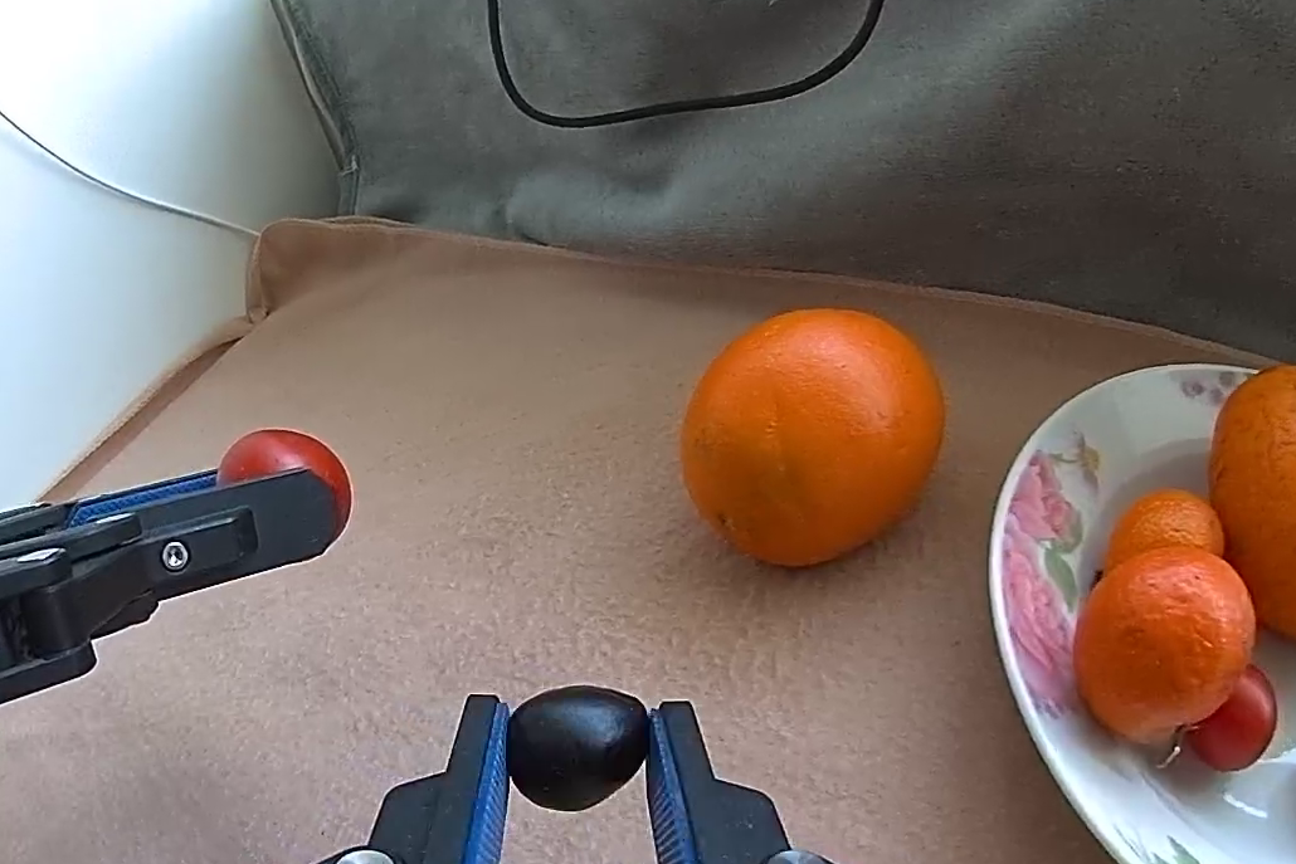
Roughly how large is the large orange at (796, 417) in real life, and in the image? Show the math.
Actual size ≈ 6.1 cm
Endpoints: (726, 347), (898, 519)
Size in the image = √((898 − 726)² + (519 − 347)²) = 243 px
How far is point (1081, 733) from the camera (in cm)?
12.5
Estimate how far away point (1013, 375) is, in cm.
22.3
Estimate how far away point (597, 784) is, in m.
0.12
